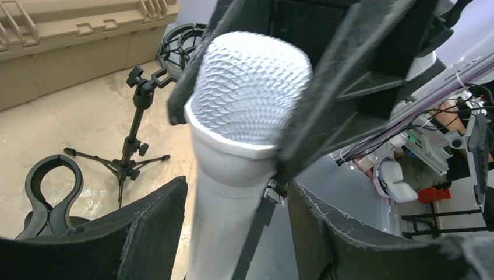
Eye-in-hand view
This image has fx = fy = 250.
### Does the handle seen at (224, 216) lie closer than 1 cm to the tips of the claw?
No

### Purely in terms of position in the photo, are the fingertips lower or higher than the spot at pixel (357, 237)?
Higher

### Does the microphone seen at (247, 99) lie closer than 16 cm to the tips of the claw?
Yes

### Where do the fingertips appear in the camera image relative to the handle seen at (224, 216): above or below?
Above

